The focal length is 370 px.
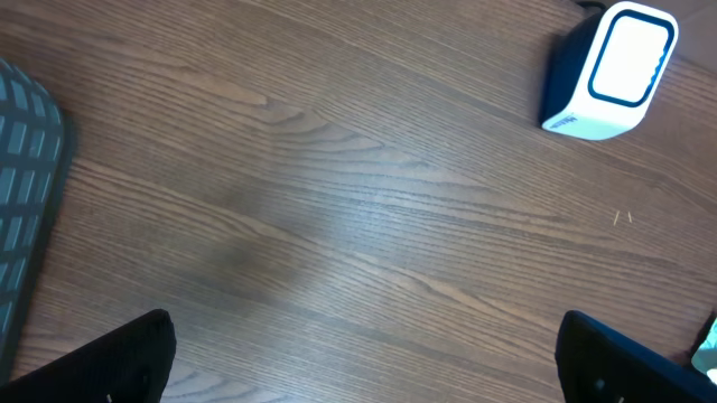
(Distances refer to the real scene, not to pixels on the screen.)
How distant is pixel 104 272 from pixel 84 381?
34.4 cm

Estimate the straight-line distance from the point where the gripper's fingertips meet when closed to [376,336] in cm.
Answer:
31.8

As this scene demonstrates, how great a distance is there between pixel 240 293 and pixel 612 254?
0.44 metres

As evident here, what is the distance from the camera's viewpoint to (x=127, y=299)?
351 millimetres

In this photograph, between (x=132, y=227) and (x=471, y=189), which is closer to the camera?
(x=132, y=227)

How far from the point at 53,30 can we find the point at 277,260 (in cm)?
30.7

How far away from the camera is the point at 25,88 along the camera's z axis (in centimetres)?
26.7

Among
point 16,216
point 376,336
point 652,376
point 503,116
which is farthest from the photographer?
point 503,116

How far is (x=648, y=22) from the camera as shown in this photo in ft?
1.15

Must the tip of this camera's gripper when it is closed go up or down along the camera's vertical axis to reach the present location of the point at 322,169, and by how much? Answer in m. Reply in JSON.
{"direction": "up", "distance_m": 0.069}

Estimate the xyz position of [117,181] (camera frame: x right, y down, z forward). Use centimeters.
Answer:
(-23.6, -2.0, 35.2)

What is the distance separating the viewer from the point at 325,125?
15.22 inches

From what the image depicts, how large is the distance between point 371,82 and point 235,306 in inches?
10.83

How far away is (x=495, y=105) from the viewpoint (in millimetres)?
420

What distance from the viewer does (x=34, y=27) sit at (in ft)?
1.12

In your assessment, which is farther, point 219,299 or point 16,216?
point 219,299

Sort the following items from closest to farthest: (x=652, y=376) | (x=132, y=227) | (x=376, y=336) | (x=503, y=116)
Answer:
(x=652, y=376) → (x=132, y=227) → (x=376, y=336) → (x=503, y=116)

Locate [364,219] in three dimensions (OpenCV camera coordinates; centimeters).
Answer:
(0.5, 1.8, 39.2)

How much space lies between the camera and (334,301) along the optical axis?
38.5 centimetres

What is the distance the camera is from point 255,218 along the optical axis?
0.37m

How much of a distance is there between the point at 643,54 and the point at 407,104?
9.44 inches

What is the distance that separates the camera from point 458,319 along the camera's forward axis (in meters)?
0.41

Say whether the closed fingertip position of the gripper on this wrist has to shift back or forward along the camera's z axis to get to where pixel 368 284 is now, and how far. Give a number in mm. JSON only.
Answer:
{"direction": "forward", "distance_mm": 296}

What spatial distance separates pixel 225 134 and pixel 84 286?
0.648 ft

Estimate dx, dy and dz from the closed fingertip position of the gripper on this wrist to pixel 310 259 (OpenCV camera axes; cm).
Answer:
(-5.0, 2.5, 28.6)

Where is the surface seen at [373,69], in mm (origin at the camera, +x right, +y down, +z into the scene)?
(15, -145, 397)
